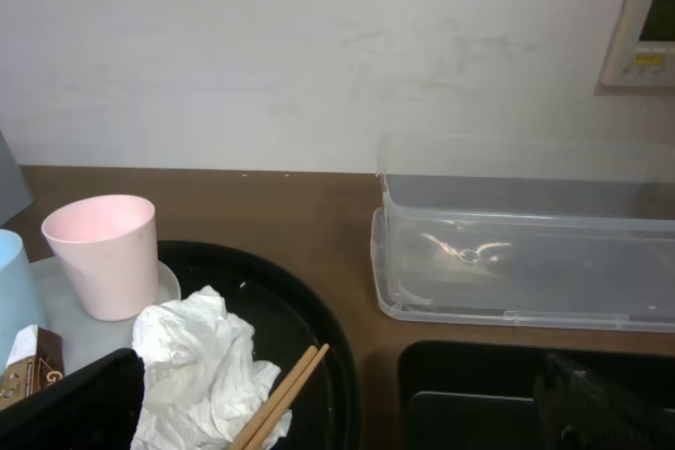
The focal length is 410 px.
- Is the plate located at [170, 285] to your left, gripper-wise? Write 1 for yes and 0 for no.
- 1
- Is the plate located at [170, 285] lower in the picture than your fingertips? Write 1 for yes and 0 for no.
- 0
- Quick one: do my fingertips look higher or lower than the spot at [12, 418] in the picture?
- higher
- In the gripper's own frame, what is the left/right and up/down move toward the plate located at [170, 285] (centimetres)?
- 14.8 cm left, then 13.0 cm down
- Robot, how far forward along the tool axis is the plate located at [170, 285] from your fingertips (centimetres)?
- 23.2 cm
